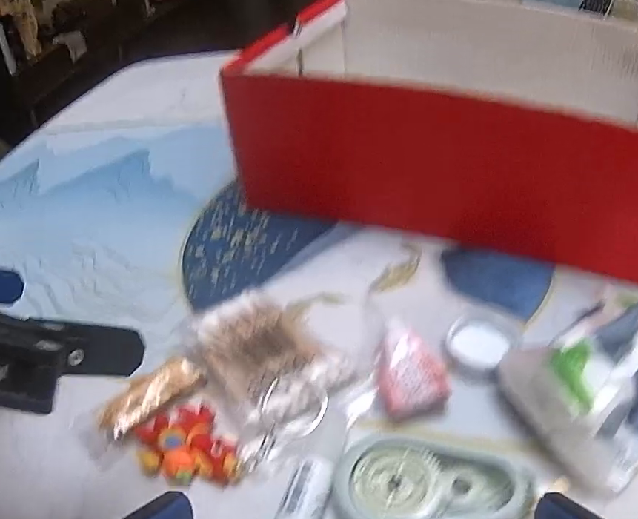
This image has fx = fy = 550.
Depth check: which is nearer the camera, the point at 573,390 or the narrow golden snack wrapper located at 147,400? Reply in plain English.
The point at 573,390, by the look of it.
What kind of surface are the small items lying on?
They are on a pale tabletop with a blue, white and gold pattern.
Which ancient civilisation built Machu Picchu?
The Inca
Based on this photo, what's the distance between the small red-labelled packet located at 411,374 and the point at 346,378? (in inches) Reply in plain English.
About 1.5 inches, straight-line.
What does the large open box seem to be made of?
Cardboard
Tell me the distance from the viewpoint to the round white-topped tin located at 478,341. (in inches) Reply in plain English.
Depth: 11.1 inches.
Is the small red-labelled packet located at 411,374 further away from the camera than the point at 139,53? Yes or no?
no
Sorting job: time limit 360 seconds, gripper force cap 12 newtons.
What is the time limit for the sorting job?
360 seconds
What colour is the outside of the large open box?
Red
